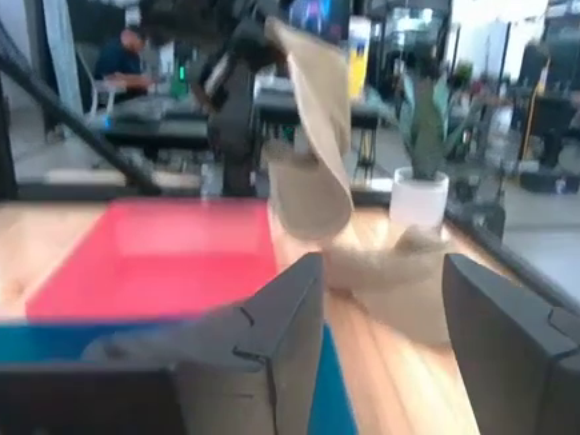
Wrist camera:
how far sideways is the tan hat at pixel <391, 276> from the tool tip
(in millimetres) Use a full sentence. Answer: With respect to the gripper tips, the lateral displacement of the tan hat at pixel <391, 276> is 37 mm to the right.
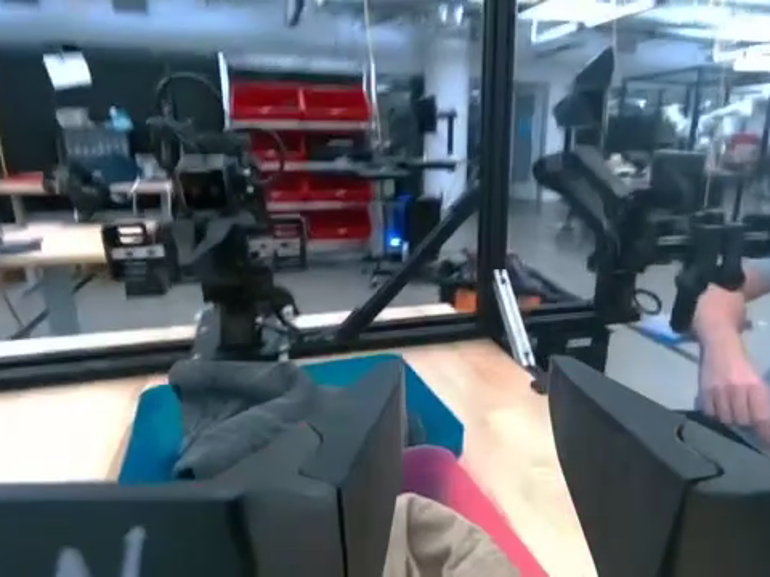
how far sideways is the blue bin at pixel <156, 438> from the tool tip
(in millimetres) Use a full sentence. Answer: With respect to the gripper tips, the lateral displacement of the blue bin at pixel <156, 438> is 246 mm to the left.
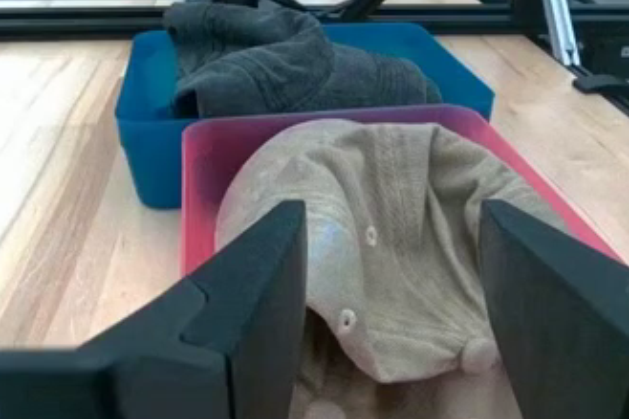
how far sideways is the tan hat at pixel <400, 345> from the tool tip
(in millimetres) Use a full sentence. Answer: With respect to the gripper tips, the lateral displacement of the tan hat at pixel <400, 345> is 11 mm to the right.
